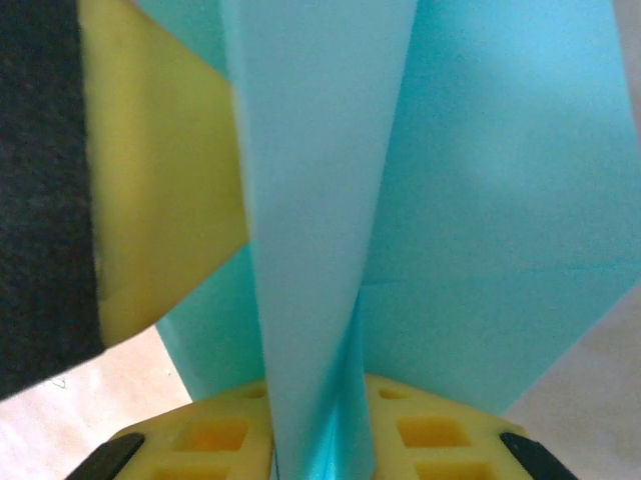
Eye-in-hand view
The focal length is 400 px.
When you look at this picture and think about how far things are from the camera, which would you say is nearer, the spot at pixel (388, 350) or the spot at pixel (311, 349)? Answer: The spot at pixel (311, 349).
What depth does the camera see the spot at pixel (631, 331) at (cm)? Answer: 7.8 centimetres.
If you measured straight from the spot at pixel (250, 347) to the spot at pixel (546, 35) with a ruler, what would you get (cm)? Answer: 9.4 centimetres.
What's the range from the camera to the spot at pixel (423, 294) (cm)? Answer: 8.9 centimetres.
I'm trying to figure out if the spot at pixel (546, 35) or the spot at pixel (250, 347) is closer to the camera. Which? Answer: The spot at pixel (546, 35).
Checking: how far is the spot at pixel (602, 455) from my camera right now (cm)? Answer: 8.4 centimetres.
